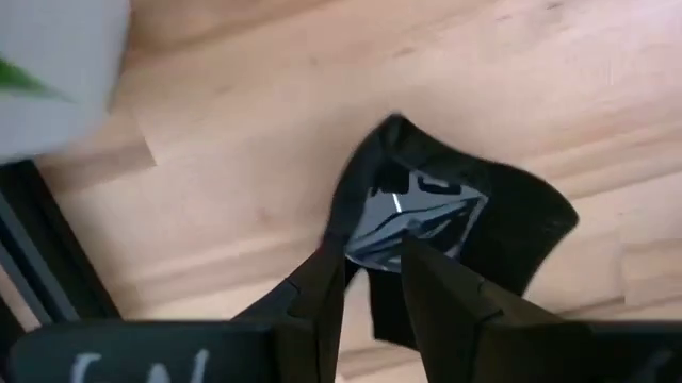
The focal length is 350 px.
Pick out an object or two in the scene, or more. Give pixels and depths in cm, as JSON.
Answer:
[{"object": "wavy-edged plate", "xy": [458, 222], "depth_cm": 14.4}]

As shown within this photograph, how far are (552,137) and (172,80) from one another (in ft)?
0.546

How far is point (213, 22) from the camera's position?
13.8 cm

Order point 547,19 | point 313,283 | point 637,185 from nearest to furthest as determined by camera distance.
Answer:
1. point 313,283
2. point 547,19
3. point 637,185

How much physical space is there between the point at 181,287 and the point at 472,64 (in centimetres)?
17.2

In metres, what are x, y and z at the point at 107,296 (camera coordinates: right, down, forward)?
(-0.119, 0.051, 0.172)

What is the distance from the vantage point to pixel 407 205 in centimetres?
14.2

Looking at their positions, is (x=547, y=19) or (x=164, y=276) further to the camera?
(x=164, y=276)

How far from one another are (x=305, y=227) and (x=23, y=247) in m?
0.120

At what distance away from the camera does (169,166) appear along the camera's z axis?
0.155 meters

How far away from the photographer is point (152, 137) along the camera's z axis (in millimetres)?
151

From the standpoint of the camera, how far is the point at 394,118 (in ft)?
0.481

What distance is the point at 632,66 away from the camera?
0.143m

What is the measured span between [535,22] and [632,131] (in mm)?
66

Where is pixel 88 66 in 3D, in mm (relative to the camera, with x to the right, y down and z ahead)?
(-87, -44, 117)

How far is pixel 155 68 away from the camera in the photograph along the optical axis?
0.143 meters

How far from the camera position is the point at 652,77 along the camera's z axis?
0.144 m

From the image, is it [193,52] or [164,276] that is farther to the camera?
[164,276]
